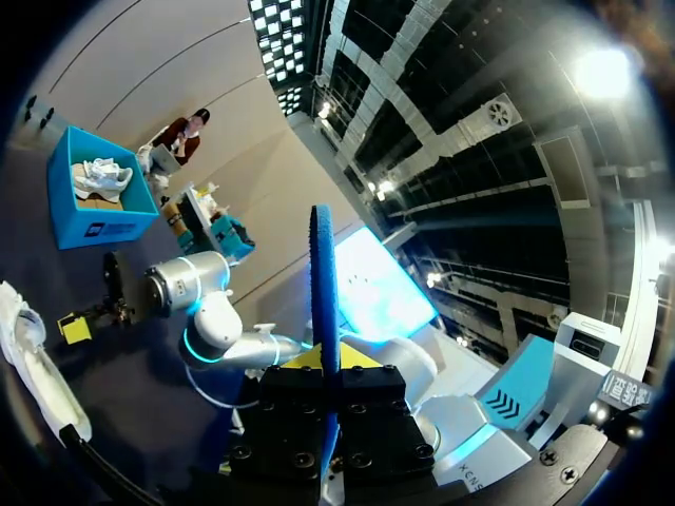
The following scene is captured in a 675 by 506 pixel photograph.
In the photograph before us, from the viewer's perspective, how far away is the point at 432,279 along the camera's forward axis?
301.71 inches

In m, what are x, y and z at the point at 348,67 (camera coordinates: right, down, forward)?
(0.347, -5.088, 4.349)

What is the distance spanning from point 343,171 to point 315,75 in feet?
12.415

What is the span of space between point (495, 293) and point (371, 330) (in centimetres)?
549.6

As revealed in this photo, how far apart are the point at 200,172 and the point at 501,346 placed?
9.020 meters

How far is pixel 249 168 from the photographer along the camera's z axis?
2292mm

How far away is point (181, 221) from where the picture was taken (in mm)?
1491

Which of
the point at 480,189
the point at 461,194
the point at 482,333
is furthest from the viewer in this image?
the point at 482,333

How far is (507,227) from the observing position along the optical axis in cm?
385.1

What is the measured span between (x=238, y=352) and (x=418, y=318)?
1522 millimetres

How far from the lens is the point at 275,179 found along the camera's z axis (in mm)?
2307

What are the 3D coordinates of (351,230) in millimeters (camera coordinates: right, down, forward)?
(168, -290, 2316)

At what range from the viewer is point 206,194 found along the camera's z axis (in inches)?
65.25

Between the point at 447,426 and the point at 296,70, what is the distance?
794.7 cm

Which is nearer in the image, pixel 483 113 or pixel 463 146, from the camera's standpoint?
pixel 483 113

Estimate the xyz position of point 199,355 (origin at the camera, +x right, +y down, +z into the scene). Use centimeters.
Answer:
(-27.7, 20.0, 36.3)

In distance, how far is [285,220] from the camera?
229.0 cm

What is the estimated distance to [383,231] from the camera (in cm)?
806.5

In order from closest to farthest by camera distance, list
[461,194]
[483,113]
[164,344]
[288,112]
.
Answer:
[164,344], [483,113], [461,194], [288,112]

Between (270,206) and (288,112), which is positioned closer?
(270,206)

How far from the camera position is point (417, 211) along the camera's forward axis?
21.271 ft

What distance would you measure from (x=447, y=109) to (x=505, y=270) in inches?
160.01

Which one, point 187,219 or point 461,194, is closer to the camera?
point 187,219
